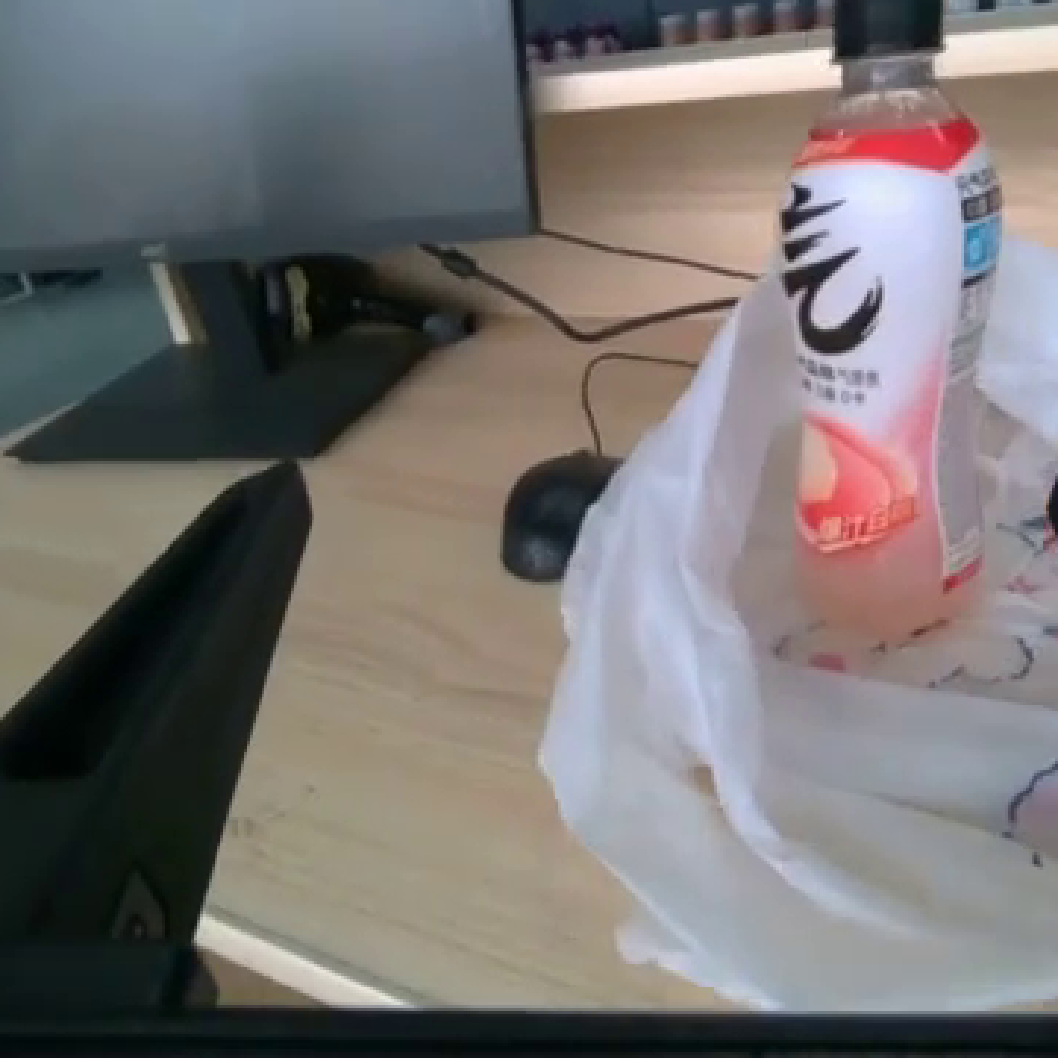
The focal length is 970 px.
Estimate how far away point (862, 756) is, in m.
0.29
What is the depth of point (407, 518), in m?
0.48
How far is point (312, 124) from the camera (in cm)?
53.6
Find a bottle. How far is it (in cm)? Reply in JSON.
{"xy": [891, 207], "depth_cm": 26.9}
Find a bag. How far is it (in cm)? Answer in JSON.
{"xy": [865, 809], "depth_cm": 26.4}
